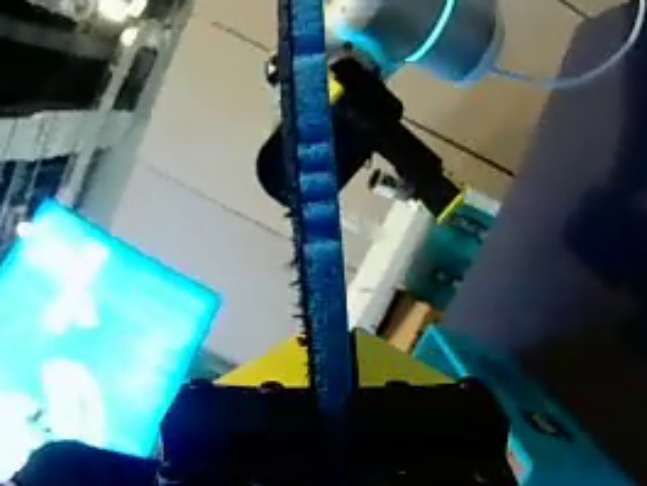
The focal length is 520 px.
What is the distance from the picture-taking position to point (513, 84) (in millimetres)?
2117

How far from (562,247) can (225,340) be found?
7.379ft

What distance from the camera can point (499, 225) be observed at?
0.983 metres

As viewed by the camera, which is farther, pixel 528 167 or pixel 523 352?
pixel 528 167

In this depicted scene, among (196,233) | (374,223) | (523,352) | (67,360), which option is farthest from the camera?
(196,233)

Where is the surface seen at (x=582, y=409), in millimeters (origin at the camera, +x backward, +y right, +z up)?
(-529, 292, -208)

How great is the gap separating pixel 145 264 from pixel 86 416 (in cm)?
50.0

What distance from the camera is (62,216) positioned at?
1.468 metres

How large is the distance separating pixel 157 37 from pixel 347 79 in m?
7.146

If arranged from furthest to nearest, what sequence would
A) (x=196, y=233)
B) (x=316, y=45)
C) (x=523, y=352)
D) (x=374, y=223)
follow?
(x=196, y=233) → (x=374, y=223) → (x=523, y=352) → (x=316, y=45)

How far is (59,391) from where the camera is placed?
1294 millimetres

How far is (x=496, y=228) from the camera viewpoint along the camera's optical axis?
38.90 inches

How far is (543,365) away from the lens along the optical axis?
64.7 centimetres

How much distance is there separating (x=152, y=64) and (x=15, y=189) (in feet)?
9.087

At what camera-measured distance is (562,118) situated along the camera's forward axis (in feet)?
2.884

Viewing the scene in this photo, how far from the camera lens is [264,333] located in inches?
106.16

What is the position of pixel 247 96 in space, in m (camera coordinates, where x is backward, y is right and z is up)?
(-2.244, -0.346, 0.652)

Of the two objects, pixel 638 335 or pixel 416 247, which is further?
pixel 416 247

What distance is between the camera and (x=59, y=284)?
1395 mm

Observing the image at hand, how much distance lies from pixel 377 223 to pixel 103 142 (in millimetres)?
6002

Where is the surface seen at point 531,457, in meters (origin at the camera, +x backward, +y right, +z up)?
(-0.392, 0.171, -0.192)

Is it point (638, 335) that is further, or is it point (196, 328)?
point (196, 328)

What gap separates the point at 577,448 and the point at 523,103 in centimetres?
200.4
